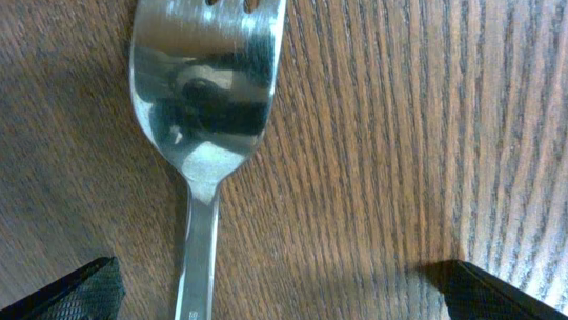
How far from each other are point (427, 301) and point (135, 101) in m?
0.095

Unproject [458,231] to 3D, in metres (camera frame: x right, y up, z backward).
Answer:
(0.046, -0.019, -0.091)

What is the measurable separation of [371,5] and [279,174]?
0.143ft

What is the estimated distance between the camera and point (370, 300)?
102mm

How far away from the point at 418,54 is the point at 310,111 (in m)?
0.026

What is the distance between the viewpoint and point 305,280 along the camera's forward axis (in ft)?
0.328

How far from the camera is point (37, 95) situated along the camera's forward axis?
0.081m

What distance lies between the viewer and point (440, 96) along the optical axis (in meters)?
0.076

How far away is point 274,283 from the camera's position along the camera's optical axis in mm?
101

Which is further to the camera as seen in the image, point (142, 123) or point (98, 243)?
point (98, 243)

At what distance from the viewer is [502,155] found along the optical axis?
8.1 cm

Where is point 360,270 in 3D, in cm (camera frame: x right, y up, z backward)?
(2.2, -3.1, -9.8)

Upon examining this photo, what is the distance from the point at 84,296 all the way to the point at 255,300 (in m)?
0.047

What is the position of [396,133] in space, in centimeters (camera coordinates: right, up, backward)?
(2.7, 0.6, -8.1)

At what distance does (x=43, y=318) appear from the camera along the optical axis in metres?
0.066

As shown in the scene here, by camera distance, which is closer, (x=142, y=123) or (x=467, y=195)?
(x=142, y=123)

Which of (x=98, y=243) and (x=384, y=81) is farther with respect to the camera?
(x=98, y=243)

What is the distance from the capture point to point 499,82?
0.074m

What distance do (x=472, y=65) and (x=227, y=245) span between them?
7.6 centimetres

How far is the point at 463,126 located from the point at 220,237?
0.068 meters

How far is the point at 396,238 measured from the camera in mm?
93
